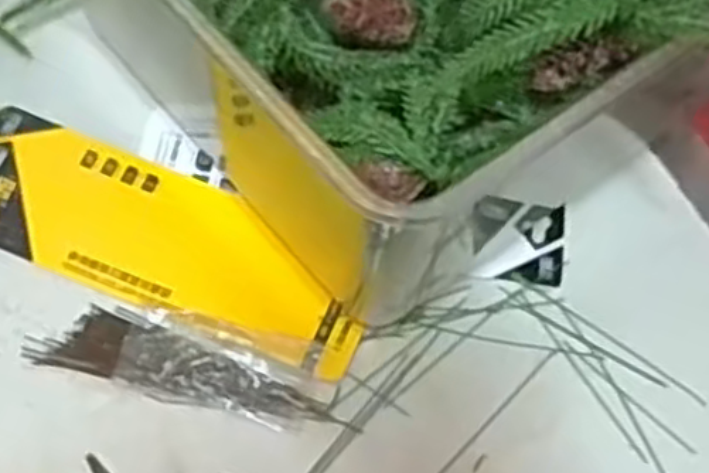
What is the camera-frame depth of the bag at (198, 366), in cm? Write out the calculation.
Opposite edges: (43, 337), (336, 418)
Actual size across the line of sight: about 14.2 cm
Size in the image = sqrt((336 - 43)^2 + (418 - 337)^2) = 304 px
Focal length: about 930 px
Depth = focal length * actual size / size in the image = 930 * 14.2 / 304 = 43.4 cm
